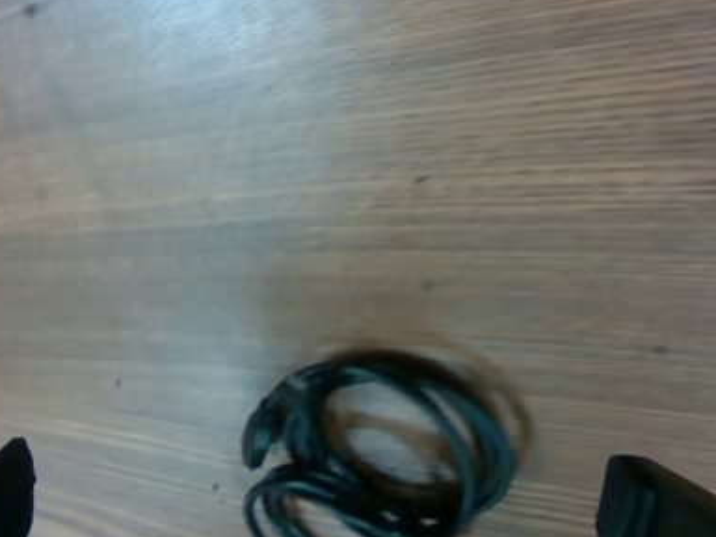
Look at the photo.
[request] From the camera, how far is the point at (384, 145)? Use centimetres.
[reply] 22.2 centimetres.
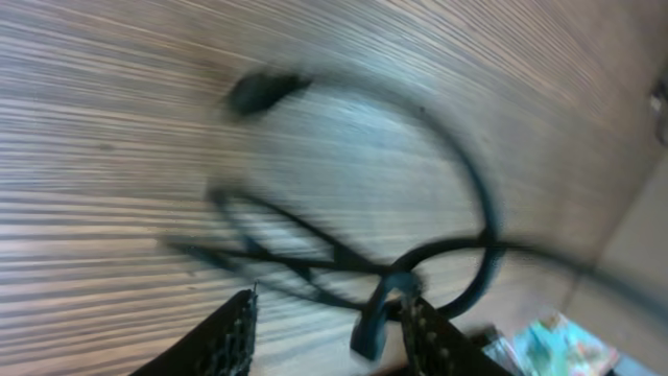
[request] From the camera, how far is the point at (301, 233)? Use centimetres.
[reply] 22.5 centimetres.
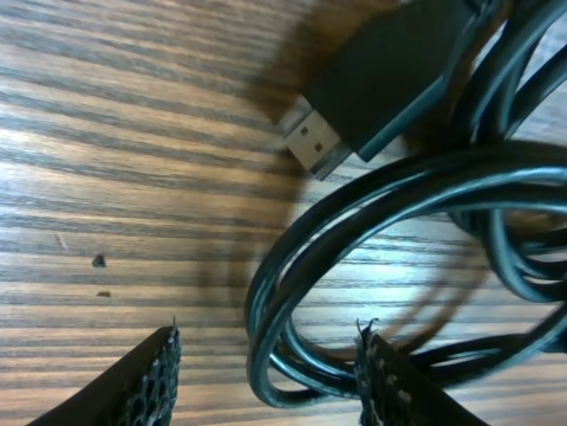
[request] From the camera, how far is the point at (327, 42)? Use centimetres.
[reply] 8.2 centimetres.
